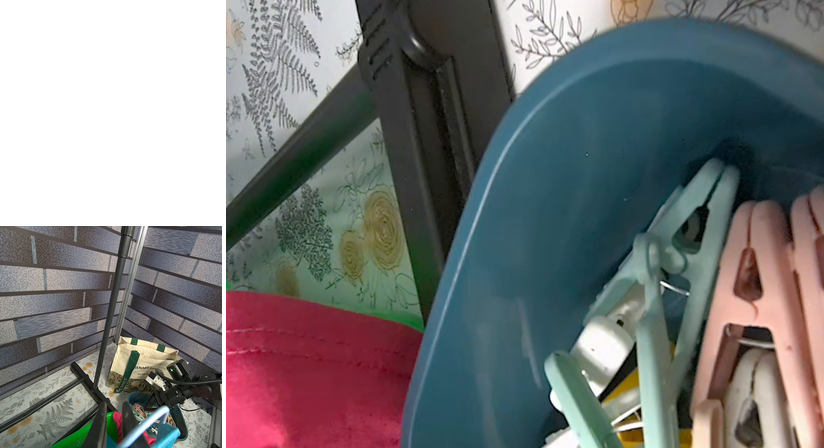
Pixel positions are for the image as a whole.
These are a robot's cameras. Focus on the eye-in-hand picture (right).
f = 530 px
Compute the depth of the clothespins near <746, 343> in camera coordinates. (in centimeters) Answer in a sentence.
In camera coordinates, the clothespins near <746, 343> has a depth of 12.8 cm.
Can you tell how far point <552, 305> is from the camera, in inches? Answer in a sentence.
The camera is separated from point <552, 305> by 6.2 in.
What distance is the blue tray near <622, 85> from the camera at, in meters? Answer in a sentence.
The blue tray near <622, 85> lies at roughly 0.101 m from the camera.
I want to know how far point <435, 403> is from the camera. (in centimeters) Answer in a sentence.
In camera coordinates, point <435, 403> has a depth of 14.9 cm.
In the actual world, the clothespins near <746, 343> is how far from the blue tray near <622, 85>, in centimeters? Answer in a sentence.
The clothespins near <746, 343> and the blue tray near <622, 85> are 6.9 cm apart.
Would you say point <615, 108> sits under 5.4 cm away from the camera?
No
